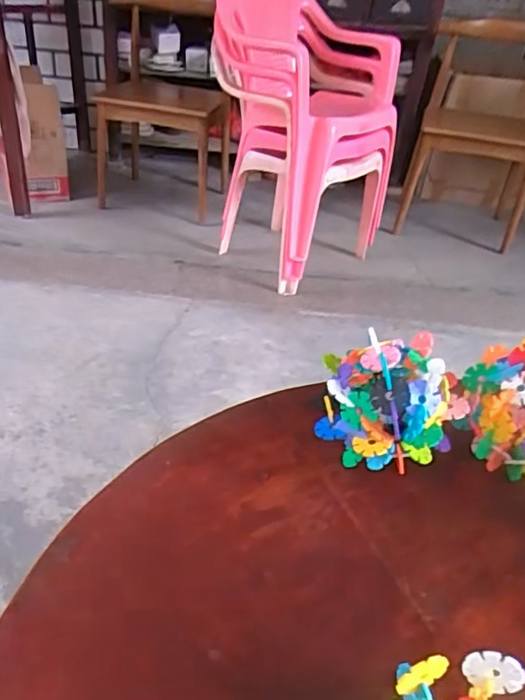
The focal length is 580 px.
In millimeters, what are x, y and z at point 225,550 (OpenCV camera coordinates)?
(-29, 157, 436)

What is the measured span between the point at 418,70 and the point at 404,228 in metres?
0.580

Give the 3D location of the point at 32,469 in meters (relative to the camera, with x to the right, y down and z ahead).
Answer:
(-0.480, 0.249, 1.152)

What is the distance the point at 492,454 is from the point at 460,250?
1.750m

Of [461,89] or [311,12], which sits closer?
[311,12]

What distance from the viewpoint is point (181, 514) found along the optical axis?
18.00 inches

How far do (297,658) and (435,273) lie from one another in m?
1.772

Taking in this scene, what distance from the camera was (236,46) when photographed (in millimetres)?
1608

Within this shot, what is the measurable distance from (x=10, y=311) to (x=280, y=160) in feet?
2.871

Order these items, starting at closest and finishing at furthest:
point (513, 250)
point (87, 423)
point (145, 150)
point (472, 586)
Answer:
1. point (472, 586)
2. point (87, 423)
3. point (513, 250)
4. point (145, 150)

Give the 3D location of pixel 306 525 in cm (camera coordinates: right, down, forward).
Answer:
(3.6, 14.5, 46.7)

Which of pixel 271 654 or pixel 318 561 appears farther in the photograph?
pixel 318 561

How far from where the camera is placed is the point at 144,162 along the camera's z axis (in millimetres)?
2598

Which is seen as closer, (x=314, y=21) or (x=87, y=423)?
(x=87, y=423)

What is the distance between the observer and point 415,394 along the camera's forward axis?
47.7 centimetres

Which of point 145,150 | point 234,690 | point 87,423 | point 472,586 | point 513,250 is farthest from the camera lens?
point 145,150

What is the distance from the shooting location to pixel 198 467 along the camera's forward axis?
50.4 centimetres

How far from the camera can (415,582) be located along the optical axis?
0.434 m

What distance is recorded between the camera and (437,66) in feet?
7.357

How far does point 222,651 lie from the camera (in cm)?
36.7

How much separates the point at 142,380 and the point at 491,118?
1.711 metres

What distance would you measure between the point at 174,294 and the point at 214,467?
1.305 m

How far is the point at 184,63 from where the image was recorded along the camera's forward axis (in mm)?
2432
